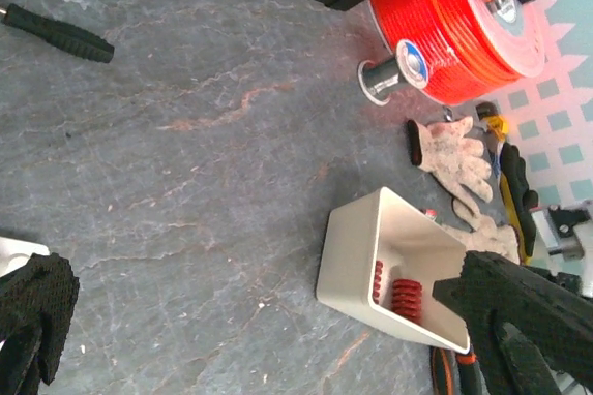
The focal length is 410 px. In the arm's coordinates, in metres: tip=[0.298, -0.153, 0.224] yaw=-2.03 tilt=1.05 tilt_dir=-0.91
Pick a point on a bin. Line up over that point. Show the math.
Bin: pixel (366, 251)
Going straight down, the gripper lands at: (70, 324)
Offset right in the picture ≈ 0.217 m
Offset up in the picture ≈ 0.063 m
Picture right, in the arm's axes = (cos(yaw), sin(yaw)) = (cos(-2.03), sin(-2.03)) = (-0.443, -0.896)
Picture up, in the arm's axes = (-sin(yaw), cos(yaw)) = (0.896, -0.443)
Move = offset right × picture right + offset up × picture up = 0.217 × (-0.443, -0.896) + 0.063 × (0.896, -0.443) = (-0.040, -0.222) m
New position = tip + move = (0.298, -0.153) + (-0.040, -0.222) = (0.258, -0.375) m
Length of the move = √((-0.040)² + (-0.222)²) = 0.226 m
Lined up to begin with (within 0.02 m)? 0.226 ≥ 0.02, so no
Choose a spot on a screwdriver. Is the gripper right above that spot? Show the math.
Screwdriver: pixel (57, 34)
Going straight down, the gripper lands at: (70, 324)
Offset right in the picture ≈ -0.052 m
Offset up in the picture ≈ 0.194 m
Picture right, in the arm's axes = (cos(yaw), sin(yaw)) = (cos(-2.03), sin(-2.03)) = (-0.443, -0.896)
Picture up, in the arm's axes = (-sin(yaw), cos(yaw)) = (0.896, -0.443)
Move = offset right × picture right + offset up × picture up = -0.052 × (-0.443, -0.896) + 0.194 × (0.896, -0.443) = (0.197, -0.039) m
New position = tip + move = (0.298, -0.153) + (0.197, -0.039) = (0.495, -0.192) m
Length of the move = √(0.197² + (-0.039)²) = 0.201 m
Lined up (within 0.02 m)? 0.201 ≥ 0.02, so no
